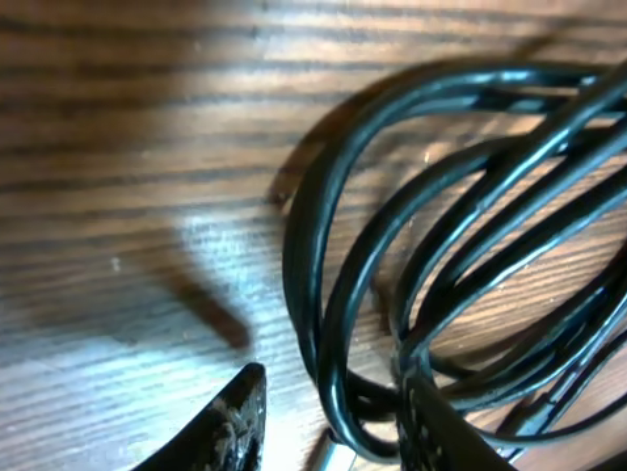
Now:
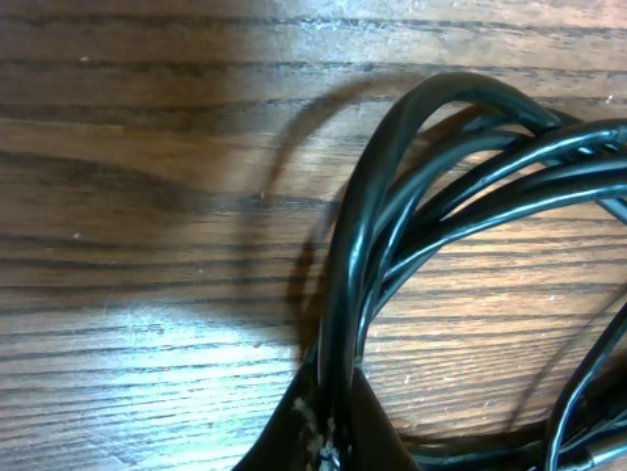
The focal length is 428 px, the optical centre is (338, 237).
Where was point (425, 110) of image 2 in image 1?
moved
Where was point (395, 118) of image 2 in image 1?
moved
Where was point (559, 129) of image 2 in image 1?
moved
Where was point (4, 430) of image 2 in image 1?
out of view
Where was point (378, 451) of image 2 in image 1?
on the gripper
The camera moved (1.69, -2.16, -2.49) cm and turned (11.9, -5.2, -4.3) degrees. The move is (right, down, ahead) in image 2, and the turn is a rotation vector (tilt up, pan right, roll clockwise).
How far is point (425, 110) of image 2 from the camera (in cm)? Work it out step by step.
In image 1: it moved, so can't triangulate
Depth ≈ 7.7 cm
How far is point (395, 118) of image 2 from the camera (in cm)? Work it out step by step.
In image 1: it moved, so can't triangulate
Depth ≈ 7.6 cm
